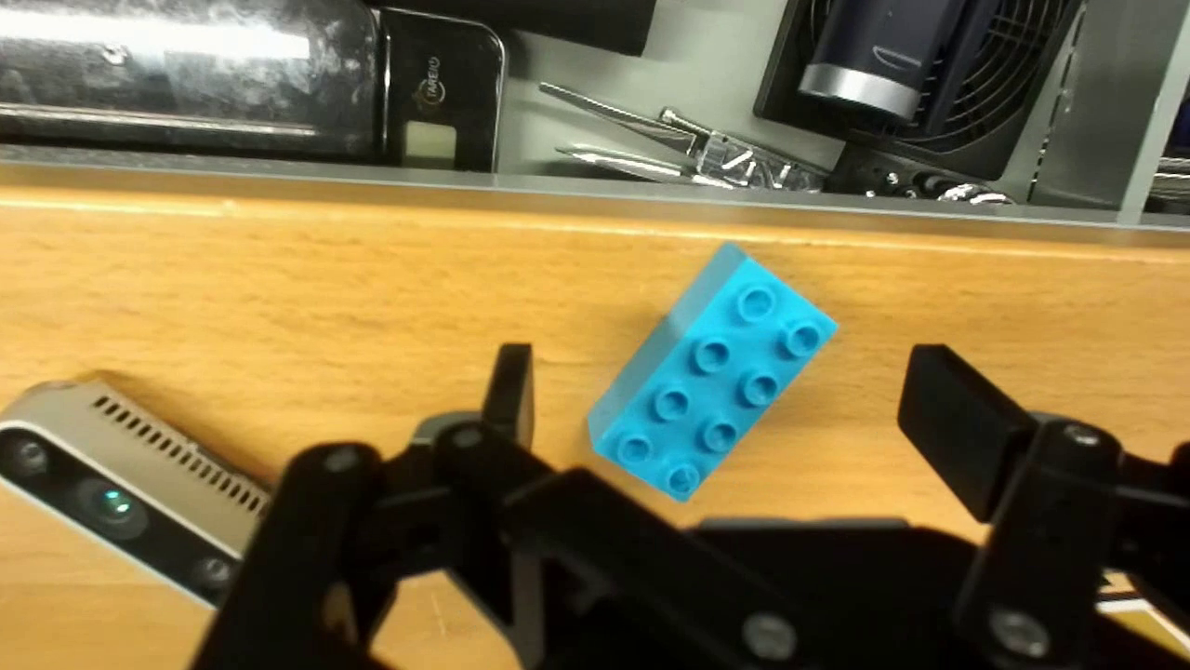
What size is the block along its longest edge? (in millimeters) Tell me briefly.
The length of the block is about 69 mm.
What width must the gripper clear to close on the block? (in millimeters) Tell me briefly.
To grasp the block, the gripper must open about 39 mm.
